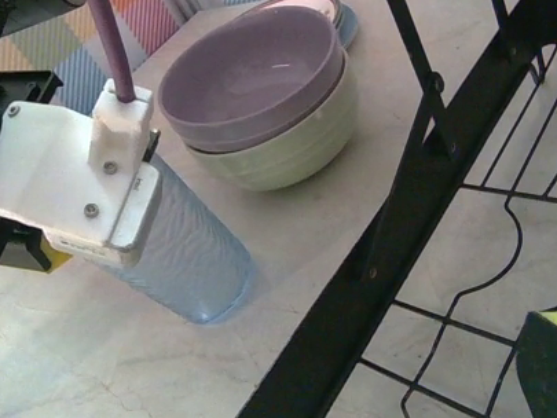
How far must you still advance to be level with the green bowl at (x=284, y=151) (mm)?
282 mm
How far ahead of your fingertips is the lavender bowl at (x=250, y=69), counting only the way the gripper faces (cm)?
40.4 cm
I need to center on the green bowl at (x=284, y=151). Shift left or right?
right
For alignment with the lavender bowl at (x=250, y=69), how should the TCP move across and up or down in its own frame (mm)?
3 mm to the right, 89 mm down
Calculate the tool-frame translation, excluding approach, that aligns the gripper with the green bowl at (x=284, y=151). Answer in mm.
26 mm to the right, 110 mm down
